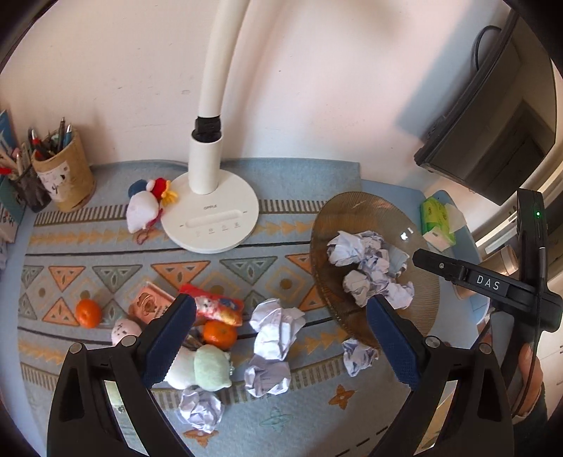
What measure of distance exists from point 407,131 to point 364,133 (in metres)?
0.114

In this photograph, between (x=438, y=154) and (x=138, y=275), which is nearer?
(x=138, y=275)

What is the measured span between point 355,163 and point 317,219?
0.244m

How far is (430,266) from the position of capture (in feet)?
0.538

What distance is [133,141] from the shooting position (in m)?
0.279

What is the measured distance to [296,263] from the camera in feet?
1.087

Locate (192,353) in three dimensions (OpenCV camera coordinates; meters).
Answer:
(-0.095, 0.132, 0.199)

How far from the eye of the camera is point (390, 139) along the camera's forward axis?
1.300 feet

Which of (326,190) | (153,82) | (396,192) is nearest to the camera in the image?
(153,82)

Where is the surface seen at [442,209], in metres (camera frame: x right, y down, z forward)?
(0.465, -0.072, 0.484)

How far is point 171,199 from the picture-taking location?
0.293 metres

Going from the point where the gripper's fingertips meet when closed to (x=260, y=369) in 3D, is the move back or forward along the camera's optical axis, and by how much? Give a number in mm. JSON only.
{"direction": "forward", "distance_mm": 84}

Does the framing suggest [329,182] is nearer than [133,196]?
No

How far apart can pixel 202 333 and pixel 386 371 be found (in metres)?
0.295

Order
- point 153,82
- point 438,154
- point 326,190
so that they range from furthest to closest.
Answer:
1. point 326,190
2. point 438,154
3. point 153,82

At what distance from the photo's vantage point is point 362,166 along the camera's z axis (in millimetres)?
465

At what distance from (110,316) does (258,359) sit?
20.3 centimetres

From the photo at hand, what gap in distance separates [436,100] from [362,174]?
267 mm

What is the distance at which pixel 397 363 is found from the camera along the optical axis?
6.9 cm

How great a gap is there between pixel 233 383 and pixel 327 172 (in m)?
0.418

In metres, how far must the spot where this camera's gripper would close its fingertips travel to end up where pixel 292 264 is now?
0.199

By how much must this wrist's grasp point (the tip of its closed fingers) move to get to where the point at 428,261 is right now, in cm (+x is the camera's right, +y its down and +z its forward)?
(14.1, -0.9, 3.7)

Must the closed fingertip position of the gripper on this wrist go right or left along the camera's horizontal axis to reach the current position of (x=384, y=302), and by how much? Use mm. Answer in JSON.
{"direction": "right", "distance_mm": 55}

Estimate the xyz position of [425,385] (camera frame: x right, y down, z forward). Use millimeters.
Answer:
(46, 48, 44)

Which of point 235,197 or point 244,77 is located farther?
point 235,197

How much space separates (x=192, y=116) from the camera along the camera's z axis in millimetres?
278

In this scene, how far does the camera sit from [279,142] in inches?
14.53
